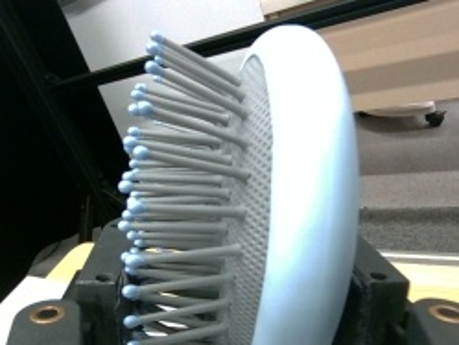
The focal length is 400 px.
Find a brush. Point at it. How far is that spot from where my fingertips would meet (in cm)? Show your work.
Where the fingertips would meet: pixel (218, 244), depth ≈ 11.2 cm
Brush: pixel (240, 179), depth ≈ 7.4 cm
Forward = object depth − fingertip depth = 7.4 − 11.2 = -3.8 cm
Right of the fingertips ≈ 0.1 cm
Down from the fingertips ≈ -1.4 cm
Total distance = √(forward² + right² + down²) = √((-3.8)² + 0.1² + (-1.4)²) = 4.1 cm
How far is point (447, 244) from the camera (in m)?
1.137
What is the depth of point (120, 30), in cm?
138.2
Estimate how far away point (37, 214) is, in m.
1.475
